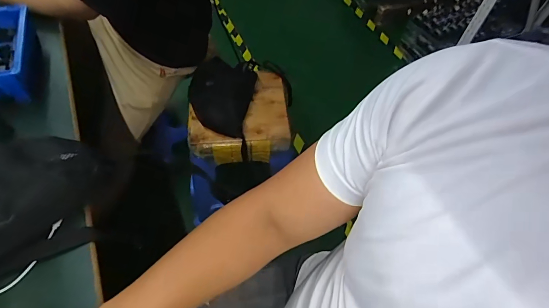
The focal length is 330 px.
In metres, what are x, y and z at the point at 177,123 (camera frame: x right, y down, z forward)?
(-0.411, -0.128, 1.386)

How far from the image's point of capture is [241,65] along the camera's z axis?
100.2cm

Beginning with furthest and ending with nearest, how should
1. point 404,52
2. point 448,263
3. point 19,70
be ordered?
1. point 404,52
2. point 19,70
3. point 448,263

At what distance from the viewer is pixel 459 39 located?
149.4cm

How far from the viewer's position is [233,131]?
885 millimetres

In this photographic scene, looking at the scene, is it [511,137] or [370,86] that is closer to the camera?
[511,137]

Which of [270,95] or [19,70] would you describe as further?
[270,95]

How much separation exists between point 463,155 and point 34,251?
0.523 m

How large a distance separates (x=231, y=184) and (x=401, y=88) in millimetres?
788

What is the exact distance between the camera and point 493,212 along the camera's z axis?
0.189 m

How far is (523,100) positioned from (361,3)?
189.1cm

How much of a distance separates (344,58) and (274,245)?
1938mm

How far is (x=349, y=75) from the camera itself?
2.051 meters

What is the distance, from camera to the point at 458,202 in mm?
206

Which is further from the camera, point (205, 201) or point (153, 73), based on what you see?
point (205, 201)

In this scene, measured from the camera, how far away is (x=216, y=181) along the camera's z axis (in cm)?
99.3

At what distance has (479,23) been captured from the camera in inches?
54.48

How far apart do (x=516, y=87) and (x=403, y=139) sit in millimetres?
77

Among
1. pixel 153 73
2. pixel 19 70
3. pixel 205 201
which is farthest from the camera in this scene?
pixel 205 201

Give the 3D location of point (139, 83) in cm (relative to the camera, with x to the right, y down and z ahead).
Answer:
(-39.3, -20.5, 94.9)

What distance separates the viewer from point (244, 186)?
101.1 cm

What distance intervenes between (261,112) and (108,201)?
2.164ft

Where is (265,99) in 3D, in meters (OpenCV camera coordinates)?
(-0.028, -0.169, 1.020)
